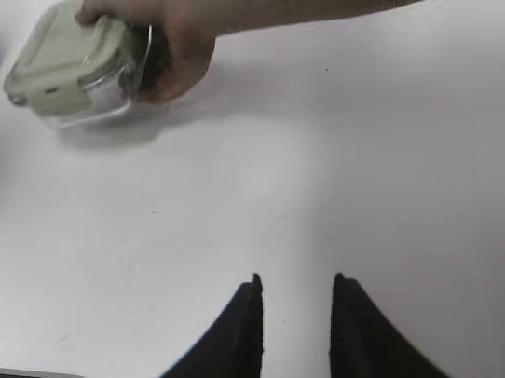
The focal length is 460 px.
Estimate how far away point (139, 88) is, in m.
0.417
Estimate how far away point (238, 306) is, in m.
0.100
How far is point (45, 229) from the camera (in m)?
0.397
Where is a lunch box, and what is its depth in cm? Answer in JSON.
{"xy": [70, 65], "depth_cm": 38.3}
